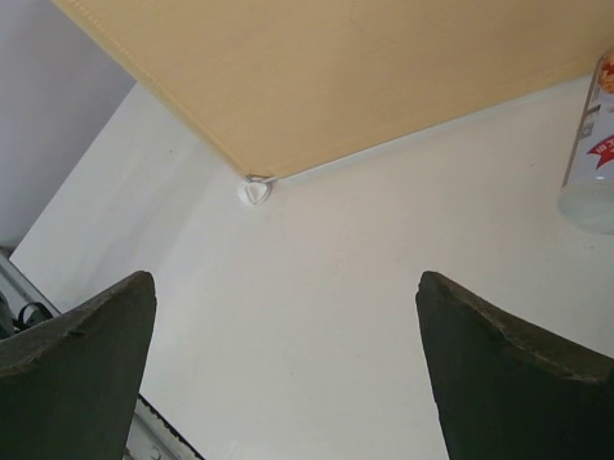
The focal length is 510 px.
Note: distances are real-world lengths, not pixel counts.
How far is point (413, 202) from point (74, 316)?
0.368m

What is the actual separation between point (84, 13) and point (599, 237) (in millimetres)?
392

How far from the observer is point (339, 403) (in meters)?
0.394

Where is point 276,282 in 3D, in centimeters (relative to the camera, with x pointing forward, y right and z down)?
(47.2, -2.9, 4.9)

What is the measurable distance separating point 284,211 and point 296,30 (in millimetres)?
192

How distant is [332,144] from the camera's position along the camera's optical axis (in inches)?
18.82

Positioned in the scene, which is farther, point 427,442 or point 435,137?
point 435,137

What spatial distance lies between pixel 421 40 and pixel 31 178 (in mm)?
634

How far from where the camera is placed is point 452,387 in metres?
0.118

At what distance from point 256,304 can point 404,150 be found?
20.0 cm

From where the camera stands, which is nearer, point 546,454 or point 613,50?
point 546,454

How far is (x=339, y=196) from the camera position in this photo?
0.484 meters

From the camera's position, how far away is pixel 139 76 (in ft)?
1.264

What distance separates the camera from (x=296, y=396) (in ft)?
1.354

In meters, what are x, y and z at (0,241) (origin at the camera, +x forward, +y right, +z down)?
(0.751, -0.469, 0.018)

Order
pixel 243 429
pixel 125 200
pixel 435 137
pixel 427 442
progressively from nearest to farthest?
pixel 427 442, pixel 243 429, pixel 435 137, pixel 125 200

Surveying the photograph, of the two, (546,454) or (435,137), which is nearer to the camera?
(546,454)

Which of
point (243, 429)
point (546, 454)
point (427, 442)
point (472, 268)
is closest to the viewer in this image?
point (546, 454)

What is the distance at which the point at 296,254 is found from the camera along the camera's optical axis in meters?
0.477

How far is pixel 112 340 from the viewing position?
11.2 centimetres

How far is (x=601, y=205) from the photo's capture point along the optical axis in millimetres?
329

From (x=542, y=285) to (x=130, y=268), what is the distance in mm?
427

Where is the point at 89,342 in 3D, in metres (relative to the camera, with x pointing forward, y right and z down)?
(0.099, -0.044, 0.022)
